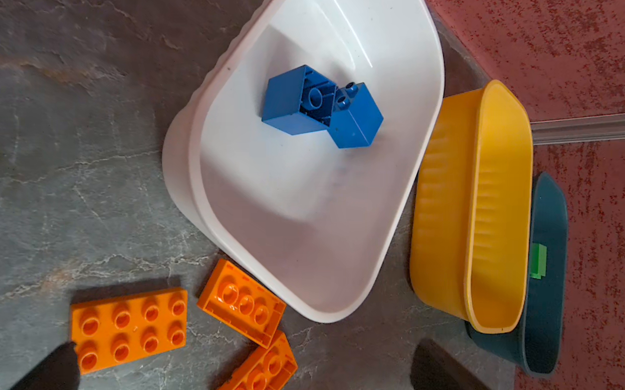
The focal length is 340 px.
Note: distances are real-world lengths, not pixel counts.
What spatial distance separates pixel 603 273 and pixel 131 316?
77.0 centimetres

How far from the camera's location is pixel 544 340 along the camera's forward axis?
0.583 metres

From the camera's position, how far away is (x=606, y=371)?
66.0cm

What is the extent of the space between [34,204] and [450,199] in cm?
35.6

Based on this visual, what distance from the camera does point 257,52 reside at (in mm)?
241

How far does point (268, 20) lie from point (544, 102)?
678 mm

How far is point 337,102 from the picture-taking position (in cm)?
27.6

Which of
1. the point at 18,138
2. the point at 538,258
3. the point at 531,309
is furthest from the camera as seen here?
the point at 531,309

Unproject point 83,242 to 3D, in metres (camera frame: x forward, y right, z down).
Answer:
(0.164, -0.123, 0.024)

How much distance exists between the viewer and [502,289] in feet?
1.558

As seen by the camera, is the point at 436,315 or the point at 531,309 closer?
the point at 436,315

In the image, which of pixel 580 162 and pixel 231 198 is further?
pixel 580 162

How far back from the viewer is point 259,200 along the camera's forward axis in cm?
24.8

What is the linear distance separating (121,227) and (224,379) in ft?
0.409

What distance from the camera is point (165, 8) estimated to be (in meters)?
0.191

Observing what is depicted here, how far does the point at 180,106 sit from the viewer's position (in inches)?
7.93

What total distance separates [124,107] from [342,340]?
10.32 inches

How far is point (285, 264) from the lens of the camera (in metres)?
0.260

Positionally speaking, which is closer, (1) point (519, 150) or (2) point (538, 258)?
(1) point (519, 150)

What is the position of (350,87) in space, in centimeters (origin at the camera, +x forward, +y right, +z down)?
(27.9, 2.8, -8.2)

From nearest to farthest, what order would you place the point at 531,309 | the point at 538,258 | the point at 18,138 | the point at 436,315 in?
the point at 18,138, the point at 436,315, the point at 538,258, the point at 531,309

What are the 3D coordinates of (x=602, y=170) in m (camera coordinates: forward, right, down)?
(0.717, 0.502, -0.047)

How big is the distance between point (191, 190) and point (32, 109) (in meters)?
0.094
